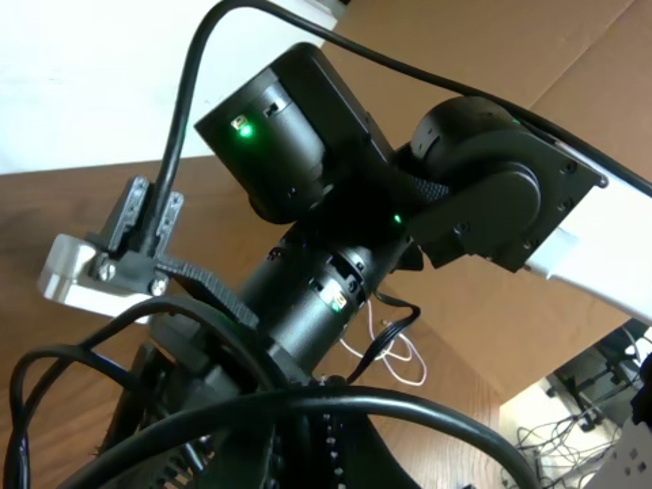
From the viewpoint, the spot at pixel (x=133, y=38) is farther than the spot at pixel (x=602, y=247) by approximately 12.9 inches.
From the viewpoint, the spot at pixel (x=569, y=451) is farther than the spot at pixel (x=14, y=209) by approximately 93.1 inches.
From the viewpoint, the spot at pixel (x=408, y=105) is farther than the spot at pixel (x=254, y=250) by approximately 5.0 inches.
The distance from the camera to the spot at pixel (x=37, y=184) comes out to 22.2 inches.
